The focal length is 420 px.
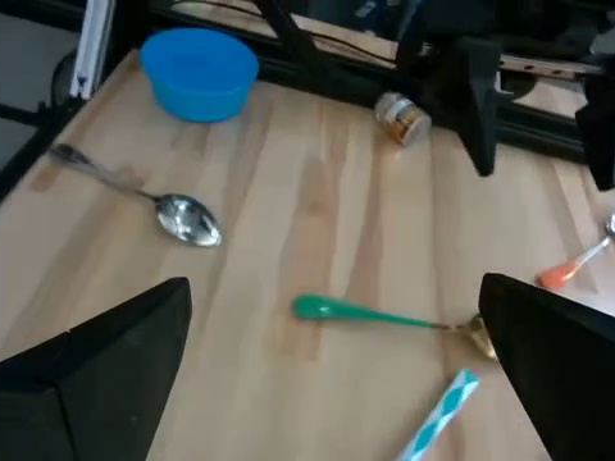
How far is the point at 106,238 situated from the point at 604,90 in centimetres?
38.0

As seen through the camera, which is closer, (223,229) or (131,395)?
(131,395)

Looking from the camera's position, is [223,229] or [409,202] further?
[409,202]

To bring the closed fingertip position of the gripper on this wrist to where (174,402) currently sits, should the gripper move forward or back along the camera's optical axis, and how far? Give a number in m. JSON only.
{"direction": "forward", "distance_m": 0.164}

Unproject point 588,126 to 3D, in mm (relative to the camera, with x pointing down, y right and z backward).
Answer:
(-72, 193, -284)

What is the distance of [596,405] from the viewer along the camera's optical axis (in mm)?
71

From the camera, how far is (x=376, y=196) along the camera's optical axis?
42.5cm

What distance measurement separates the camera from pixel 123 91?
0.45 meters

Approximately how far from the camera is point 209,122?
0.44 metres

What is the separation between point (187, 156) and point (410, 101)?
9.93 inches

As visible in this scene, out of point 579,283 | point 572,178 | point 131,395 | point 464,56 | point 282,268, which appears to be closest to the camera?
point 131,395

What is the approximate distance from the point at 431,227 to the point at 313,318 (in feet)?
0.54

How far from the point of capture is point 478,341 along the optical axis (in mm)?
332

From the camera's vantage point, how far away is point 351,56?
57.3 cm

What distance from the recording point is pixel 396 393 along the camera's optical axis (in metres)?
0.31

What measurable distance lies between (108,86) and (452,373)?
17.32 inches

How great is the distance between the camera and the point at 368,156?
460mm

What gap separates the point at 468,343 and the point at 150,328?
1.030 feet

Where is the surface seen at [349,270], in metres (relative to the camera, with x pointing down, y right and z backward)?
(0.035, 0.036, -0.364)

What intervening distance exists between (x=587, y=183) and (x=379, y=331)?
36.4 centimetres

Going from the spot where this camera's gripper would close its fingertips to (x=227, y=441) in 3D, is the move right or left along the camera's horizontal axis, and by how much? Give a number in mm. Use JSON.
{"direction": "left", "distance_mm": 62}

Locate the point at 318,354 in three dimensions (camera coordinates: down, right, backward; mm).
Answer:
(92, 8, -313)

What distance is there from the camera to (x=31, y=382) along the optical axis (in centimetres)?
5.8

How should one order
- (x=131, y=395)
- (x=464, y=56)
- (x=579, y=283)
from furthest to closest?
(x=579, y=283) → (x=464, y=56) → (x=131, y=395)

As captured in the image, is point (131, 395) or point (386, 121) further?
point (386, 121)

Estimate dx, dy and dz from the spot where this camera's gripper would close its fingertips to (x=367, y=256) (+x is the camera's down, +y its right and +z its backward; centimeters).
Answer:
(0.5, 4.3, -26.7)

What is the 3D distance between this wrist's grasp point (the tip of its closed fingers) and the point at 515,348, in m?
0.04
